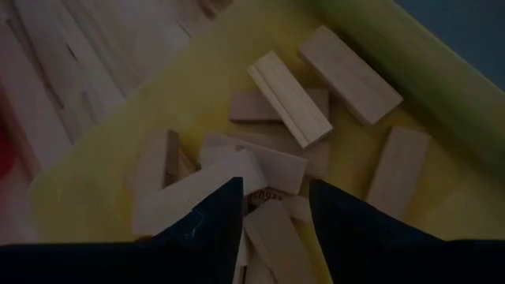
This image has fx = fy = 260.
direction to move the yellow tray at column 80, row 193 to reach the plain tan wooden block at column 371, row 97, left or right: right
Which way the pale rectangular block at column 405, row 148 moves to reach the yellow tray at column 80, row 193, left or right in the image: left.
Vertical direction in the photo, the plain tan wooden block at column 371, row 97 to the yellow tray at column 80, row 193: down.
The yellow tray at column 80, row 193 is the target; the vertical direction the pale rectangular block at column 405, row 148 needs to travel in the image is down.
